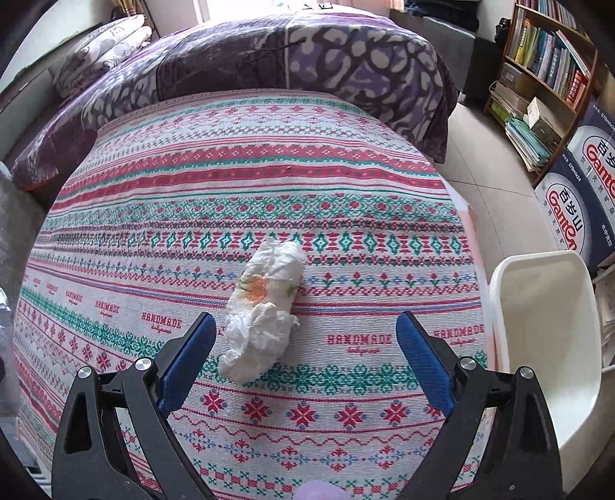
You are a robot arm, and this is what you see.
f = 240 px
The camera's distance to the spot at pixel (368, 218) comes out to seventeen centimetres.
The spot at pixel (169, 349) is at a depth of eight centimetres.
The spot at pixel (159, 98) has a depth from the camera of thirty-three centimetres.
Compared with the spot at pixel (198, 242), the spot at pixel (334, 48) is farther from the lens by ten centimetres.
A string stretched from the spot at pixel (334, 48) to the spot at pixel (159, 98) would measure thirty-four centimetres.
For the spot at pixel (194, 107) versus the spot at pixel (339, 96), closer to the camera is the spot at pixel (194, 107).
